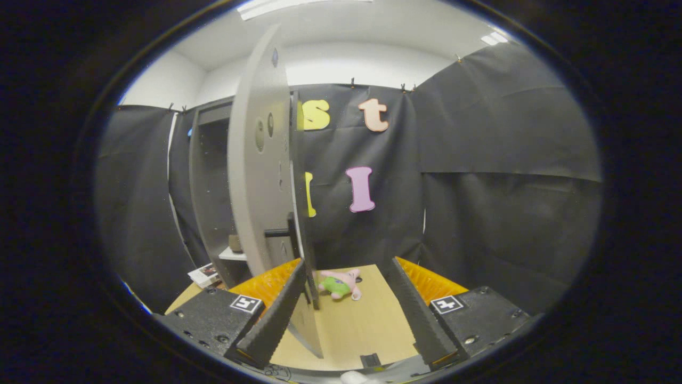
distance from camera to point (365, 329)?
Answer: 0.479 metres
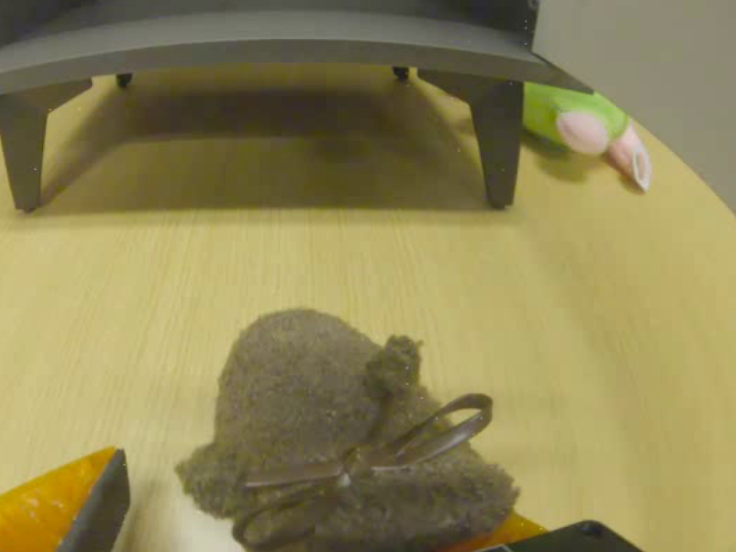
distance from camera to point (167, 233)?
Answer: 0.250 metres
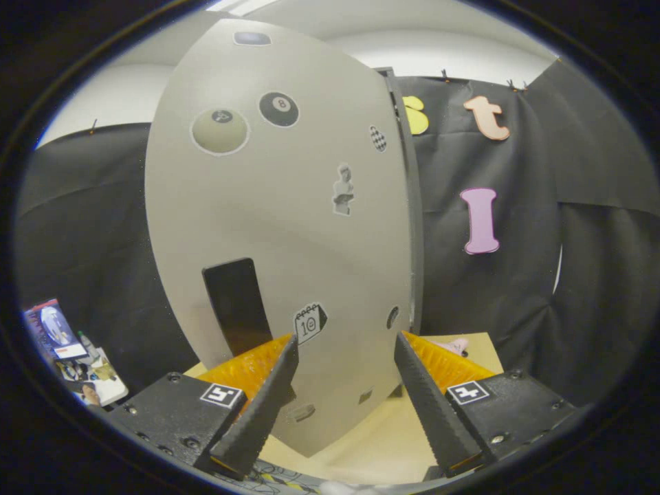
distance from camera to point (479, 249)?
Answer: 0.877 metres
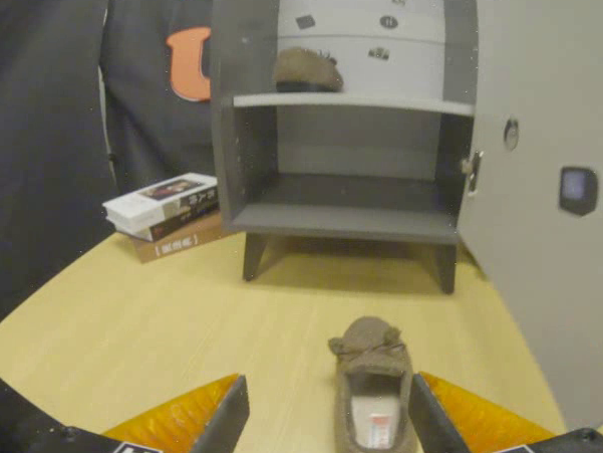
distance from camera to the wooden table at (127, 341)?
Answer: 0.185 metres
